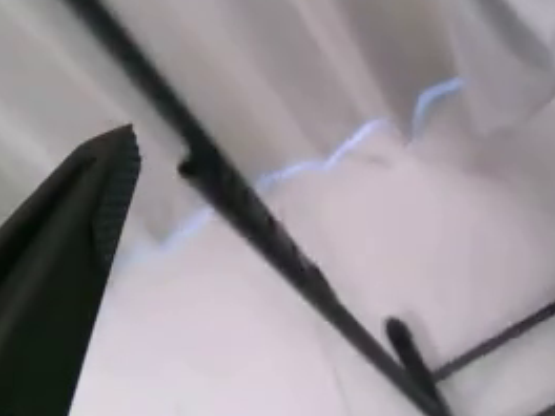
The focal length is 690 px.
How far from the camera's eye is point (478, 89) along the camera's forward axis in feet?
2.40

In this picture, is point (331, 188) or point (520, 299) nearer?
point (520, 299)

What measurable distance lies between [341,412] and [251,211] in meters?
0.70

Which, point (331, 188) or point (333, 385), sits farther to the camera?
point (331, 188)

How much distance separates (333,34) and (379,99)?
18.8 cm

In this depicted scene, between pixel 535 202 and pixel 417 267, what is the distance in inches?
9.92

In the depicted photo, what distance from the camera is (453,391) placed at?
1.12 metres

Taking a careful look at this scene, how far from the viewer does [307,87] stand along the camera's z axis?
138.2cm

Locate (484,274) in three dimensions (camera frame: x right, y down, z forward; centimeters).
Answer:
(37.5, 12.0, 120.7)

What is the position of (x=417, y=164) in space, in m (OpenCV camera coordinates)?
(0.297, -0.089, 1.409)

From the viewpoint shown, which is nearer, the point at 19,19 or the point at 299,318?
the point at 19,19

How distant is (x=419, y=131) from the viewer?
1461 mm

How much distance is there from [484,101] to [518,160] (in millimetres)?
601

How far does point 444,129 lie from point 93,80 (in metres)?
0.71

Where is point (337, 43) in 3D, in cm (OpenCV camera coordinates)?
(11.9, -31.7, 129.8)

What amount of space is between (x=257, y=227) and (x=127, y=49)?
0.687ft

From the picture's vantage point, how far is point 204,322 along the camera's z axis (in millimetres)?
1434

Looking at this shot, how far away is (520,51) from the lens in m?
0.65

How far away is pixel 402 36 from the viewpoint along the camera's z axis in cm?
135.1

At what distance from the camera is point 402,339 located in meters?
1.19

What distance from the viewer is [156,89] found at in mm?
488
